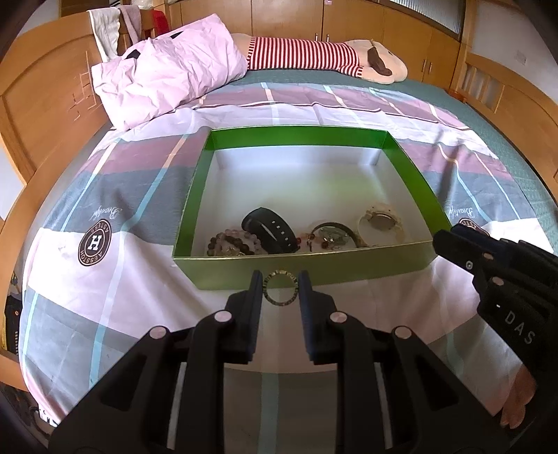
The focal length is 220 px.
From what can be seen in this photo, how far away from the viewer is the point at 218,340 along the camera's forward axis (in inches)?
2.63

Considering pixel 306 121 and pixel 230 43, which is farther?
pixel 230 43

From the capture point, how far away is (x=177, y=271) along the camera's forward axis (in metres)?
0.22

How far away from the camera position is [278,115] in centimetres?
46.1

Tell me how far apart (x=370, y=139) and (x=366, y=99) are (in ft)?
1.28

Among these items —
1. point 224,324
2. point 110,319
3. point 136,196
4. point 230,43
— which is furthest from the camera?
point 230,43

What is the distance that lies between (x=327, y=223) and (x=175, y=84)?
0.58m

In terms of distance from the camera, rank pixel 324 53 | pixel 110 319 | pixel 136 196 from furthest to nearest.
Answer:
1. pixel 324 53
2. pixel 136 196
3. pixel 110 319

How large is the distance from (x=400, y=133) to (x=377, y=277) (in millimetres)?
405

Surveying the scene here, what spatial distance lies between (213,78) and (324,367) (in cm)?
76.3

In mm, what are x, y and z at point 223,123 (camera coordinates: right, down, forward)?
(-127, -225, 440)

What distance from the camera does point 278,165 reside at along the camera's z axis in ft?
1.09

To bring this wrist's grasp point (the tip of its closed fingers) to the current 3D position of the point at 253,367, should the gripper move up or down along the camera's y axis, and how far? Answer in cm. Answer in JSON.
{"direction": "down", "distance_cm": 9.9}

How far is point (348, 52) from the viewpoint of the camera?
736 millimetres

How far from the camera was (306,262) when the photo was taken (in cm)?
16.8

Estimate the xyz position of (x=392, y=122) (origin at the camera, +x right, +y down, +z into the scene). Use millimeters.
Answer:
(304, -266, 471)

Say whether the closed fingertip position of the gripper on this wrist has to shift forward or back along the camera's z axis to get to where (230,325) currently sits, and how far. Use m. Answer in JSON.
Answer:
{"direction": "back", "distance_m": 0.056}

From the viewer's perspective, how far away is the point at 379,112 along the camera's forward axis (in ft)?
1.66

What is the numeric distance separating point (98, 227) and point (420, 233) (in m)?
0.47

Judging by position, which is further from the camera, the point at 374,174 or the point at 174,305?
the point at 374,174

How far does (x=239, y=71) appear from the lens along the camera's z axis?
0.64 m

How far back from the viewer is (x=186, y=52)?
0.49 meters

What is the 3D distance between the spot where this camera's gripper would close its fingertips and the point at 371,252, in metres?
0.08

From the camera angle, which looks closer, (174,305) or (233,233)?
(174,305)

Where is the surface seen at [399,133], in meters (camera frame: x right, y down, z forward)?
(0.293, -0.215, 0.432)

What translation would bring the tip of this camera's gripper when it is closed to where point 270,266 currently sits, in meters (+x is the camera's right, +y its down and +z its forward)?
(-0.006, 0.000, 0.040)

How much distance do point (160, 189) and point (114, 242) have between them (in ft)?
0.38
